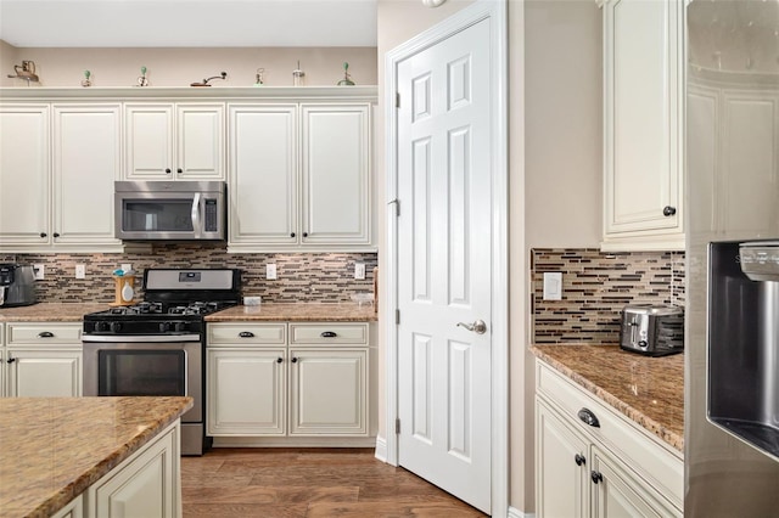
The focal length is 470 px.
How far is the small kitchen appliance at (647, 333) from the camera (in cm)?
172.8
